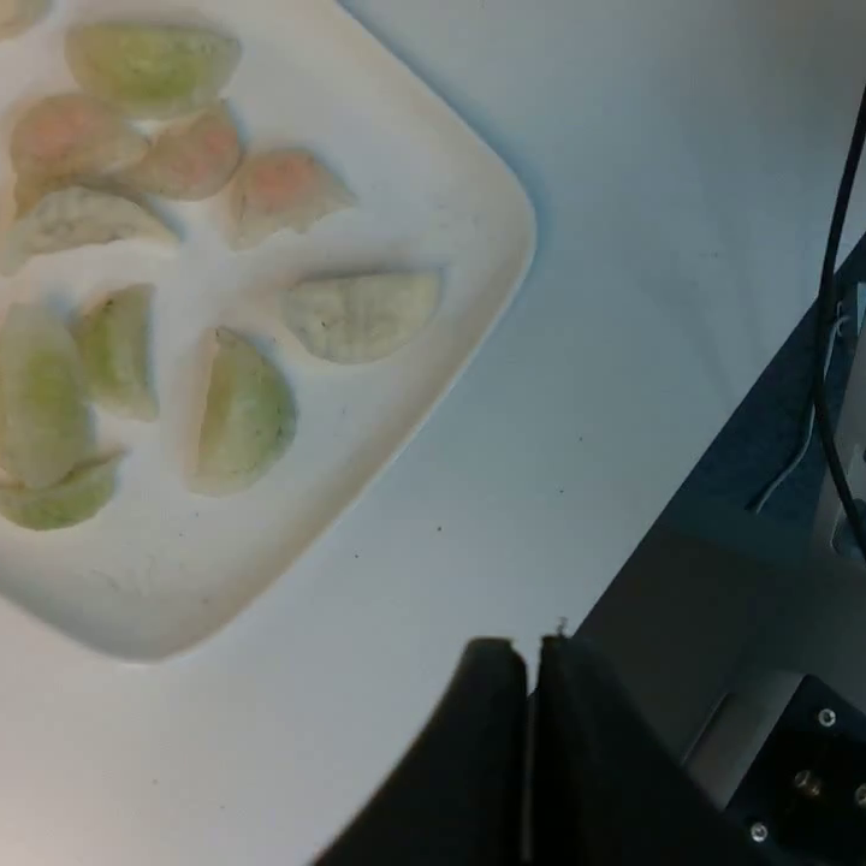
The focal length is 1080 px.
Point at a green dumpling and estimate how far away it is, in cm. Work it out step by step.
Location: (155, 67)
Edge pixels: (70, 66), (229, 76)
Span in pixels = √((229 - 70)² + (76 - 66)²) = 159 px
Actual span ≈ 5.4 cm
Distance = focal length · actual span / span in pixels = 1080 · 5.4 / 159 = 36.7 cm
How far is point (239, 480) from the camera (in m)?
0.381
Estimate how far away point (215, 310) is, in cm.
39.3
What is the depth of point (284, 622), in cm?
38.9
